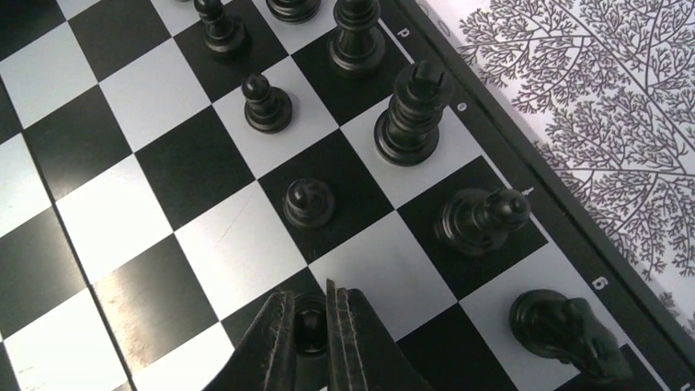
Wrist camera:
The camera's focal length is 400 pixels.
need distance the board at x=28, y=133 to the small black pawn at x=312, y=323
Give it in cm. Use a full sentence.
The direct distance between the board at x=28, y=133 and the small black pawn at x=312, y=323 works out to 12.5cm.
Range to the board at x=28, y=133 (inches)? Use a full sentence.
In camera coordinates, the board at x=28, y=133 has a depth of 5.6in.
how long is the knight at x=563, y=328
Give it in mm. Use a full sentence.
A ruler laid along the knight at x=563, y=328 would read about 31mm.
